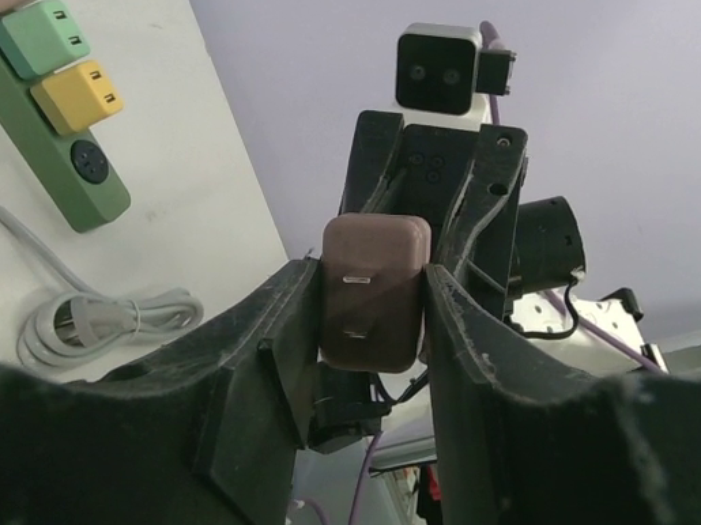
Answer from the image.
- A bar sliding in from the left side of the image would reach which one last, the plug at (370, 309) or the green power strip at (44, 147)?
- the plug
- Would pushing the green power strip at (44, 147) toward the plug at (370, 309) send it rightward in this image?
- yes
- Suppose a cable pulls the plug at (370, 309) and the green power strip at (44, 147) toward the lens at the same speed. Does the plug at (370, 309) arrive first?
- yes
- With two side-by-side cameras at this spot, which would have the smaller pixel offset between views: the green power strip at (44, 147) or the plug at (370, 309)?
- the green power strip
